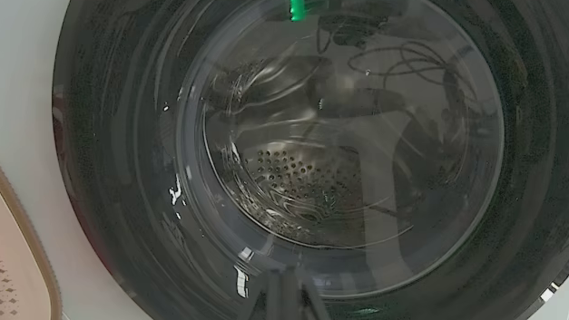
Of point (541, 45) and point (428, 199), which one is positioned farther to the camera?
point (428, 199)

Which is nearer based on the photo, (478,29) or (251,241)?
(478,29)

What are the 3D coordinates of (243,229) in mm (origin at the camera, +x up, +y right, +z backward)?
(-72, -41, -444)

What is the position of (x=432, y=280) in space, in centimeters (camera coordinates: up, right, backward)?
(-11.1, 13.6, -39.3)

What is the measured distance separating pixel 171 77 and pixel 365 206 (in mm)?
208

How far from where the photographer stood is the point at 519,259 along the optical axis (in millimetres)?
361

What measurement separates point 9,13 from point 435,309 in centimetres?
44.5

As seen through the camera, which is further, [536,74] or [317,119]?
[317,119]

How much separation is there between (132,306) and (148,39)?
285 millimetres

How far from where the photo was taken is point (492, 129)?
359 mm

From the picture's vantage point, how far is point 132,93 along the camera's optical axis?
356 mm

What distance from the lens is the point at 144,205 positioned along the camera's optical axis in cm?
38.3

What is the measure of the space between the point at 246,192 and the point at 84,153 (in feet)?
0.485

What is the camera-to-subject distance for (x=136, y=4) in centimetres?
32.8

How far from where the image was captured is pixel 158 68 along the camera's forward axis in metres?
0.354

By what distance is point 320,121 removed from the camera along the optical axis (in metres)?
0.405

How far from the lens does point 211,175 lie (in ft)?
1.387

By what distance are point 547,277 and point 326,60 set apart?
0.262 meters

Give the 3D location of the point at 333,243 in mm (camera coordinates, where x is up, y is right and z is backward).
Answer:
(-84, 49, -434)

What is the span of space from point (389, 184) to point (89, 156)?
0.262 m

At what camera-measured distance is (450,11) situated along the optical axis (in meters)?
0.327
